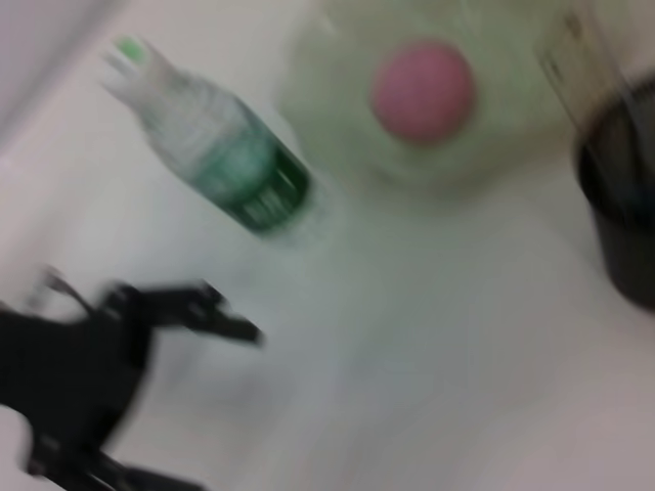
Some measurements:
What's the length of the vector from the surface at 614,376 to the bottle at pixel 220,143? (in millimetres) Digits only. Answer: 234
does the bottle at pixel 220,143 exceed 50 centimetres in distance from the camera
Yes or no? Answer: No
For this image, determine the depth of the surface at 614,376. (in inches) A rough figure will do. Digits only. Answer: 12
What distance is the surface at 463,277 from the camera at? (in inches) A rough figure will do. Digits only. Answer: 14
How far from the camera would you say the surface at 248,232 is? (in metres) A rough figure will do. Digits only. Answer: 0.46
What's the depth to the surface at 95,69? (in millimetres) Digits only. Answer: 672
